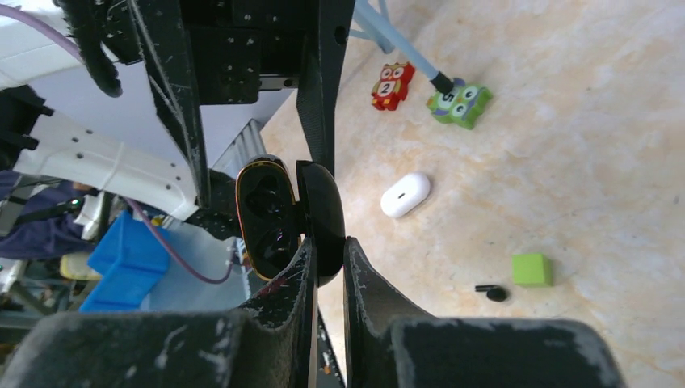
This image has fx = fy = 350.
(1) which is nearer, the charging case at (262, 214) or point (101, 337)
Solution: Point (101, 337) sits closer.
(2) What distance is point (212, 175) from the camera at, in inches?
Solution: Maybe 20.1 in.
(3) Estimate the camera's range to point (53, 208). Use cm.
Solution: I'd estimate 128.4 cm.
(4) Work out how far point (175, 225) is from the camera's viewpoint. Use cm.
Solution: Estimated at 88.0 cm.
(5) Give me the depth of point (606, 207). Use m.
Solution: 0.296 m, roughly.
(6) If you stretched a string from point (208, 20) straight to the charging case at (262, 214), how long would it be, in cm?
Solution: About 10.1 cm.
